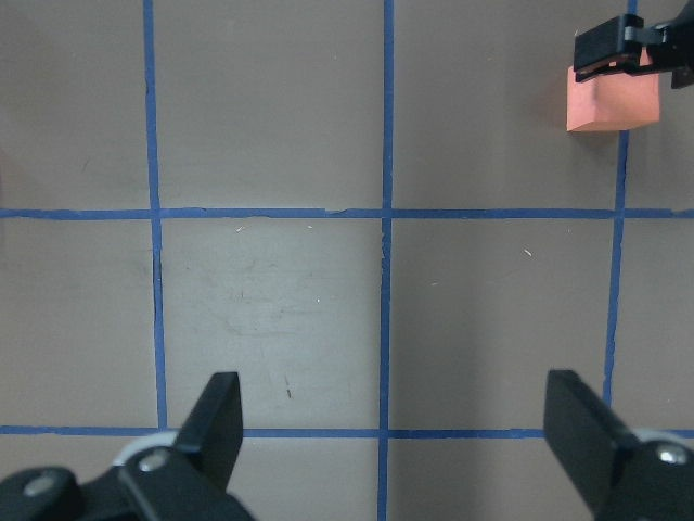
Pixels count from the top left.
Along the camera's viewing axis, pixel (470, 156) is 20.1 inches out.
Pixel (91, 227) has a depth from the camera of 20.4 inches.
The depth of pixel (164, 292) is 20.8 inches.
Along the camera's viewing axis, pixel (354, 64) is 19.7 inches out.
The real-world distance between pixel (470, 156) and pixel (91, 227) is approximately 15.4 inches.
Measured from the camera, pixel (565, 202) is 20.3 inches away.
